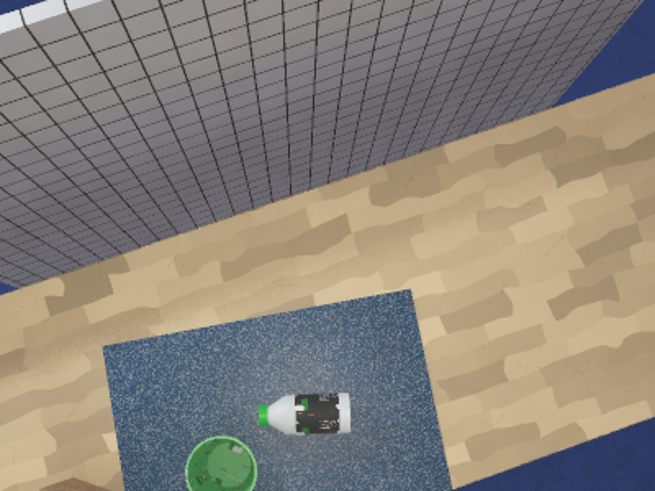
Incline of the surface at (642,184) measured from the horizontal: 0 degrees
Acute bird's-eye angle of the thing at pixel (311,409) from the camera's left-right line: 2 degrees
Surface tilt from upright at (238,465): 90 degrees
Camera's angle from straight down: 12 degrees
